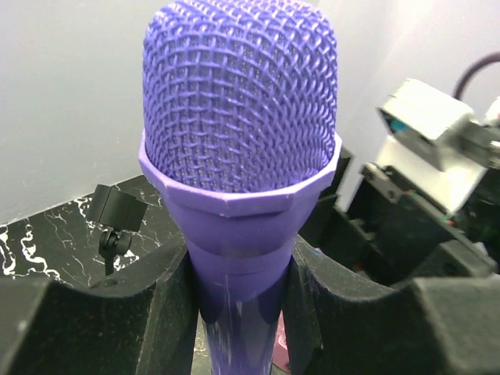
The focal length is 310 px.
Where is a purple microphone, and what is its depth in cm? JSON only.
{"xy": [240, 144], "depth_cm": 6.1}
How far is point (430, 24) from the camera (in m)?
0.64
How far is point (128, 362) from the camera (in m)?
0.06
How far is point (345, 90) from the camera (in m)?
0.82
